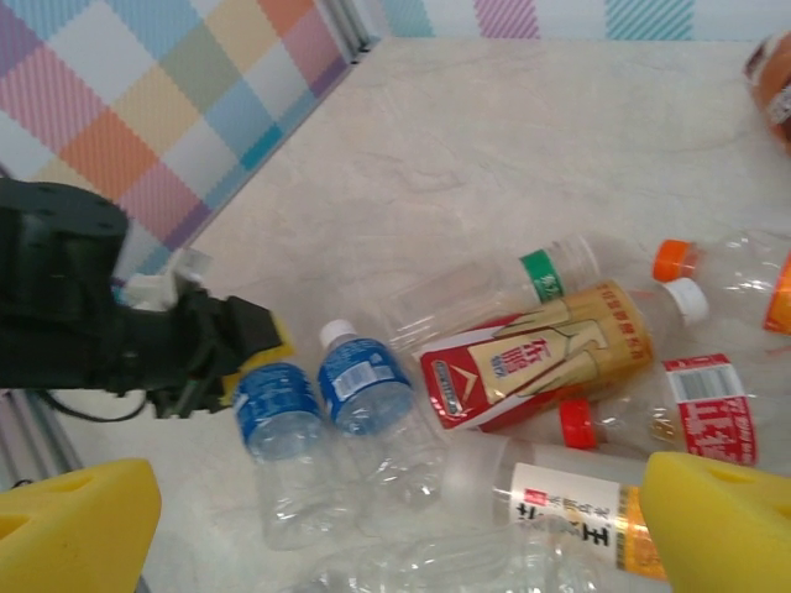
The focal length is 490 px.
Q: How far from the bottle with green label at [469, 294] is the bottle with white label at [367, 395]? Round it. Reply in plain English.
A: Around 5 inches.
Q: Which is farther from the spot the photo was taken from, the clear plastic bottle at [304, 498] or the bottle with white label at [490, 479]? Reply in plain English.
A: I think the clear plastic bottle.
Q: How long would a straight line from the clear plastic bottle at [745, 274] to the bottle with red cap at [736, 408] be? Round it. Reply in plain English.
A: ~4 inches
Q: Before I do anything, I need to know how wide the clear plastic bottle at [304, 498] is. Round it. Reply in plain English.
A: Something like 2 inches.
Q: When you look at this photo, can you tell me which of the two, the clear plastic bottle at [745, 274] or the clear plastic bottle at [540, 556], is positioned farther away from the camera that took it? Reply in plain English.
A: The clear plastic bottle at [745, 274] is deeper.
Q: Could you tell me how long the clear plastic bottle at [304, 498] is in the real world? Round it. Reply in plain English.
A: Approximately 5 inches.
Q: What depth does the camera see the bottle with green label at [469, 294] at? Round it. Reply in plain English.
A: Estimated at 17 inches.
